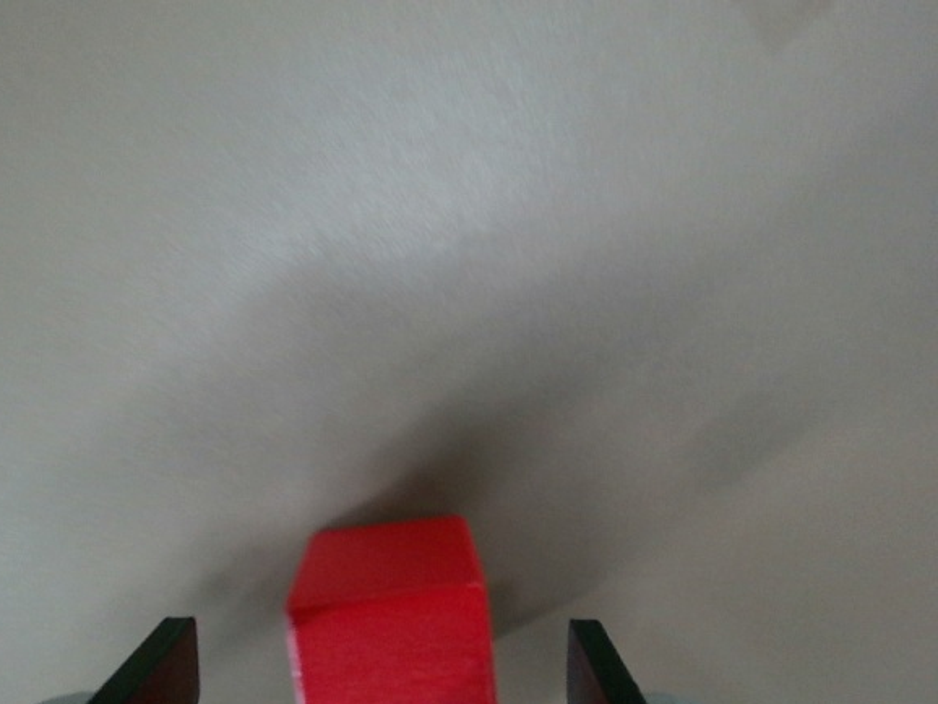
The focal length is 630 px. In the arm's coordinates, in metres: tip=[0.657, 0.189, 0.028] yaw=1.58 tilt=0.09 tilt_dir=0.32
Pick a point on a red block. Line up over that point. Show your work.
Red block: at (388, 600)
Spot straight below the gripper: (384, 634)
Offset right in the picture ≈ 0.002 m
Offset up in the picture ≈ 0.015 m
Picture right, in the arm's axes = (cos(yaw), sin(yaw)) = (cos(1.58), sin(1.58)) = (-0.009, 1.000)
Picture up, in the arm's axes = (-sin(yaw), cos(yaw)) = (-1.000, -0.009)
Move = offset right × picture right + offset up × picture up = 0.002 × (-0.009, 1.000) + 0.015 × (-1.000, -0.009) = (-0.015, 0.002) m
Goal = tip + move = (0.657, 0.189) + (-0.015, 0.002) = (0.642, 0.191) m
Distance to move = √((-0.015)² + 0.002²) = 0.015 m
Already lined up (within 0.02 m)? 0.015 < 0.02, so yes
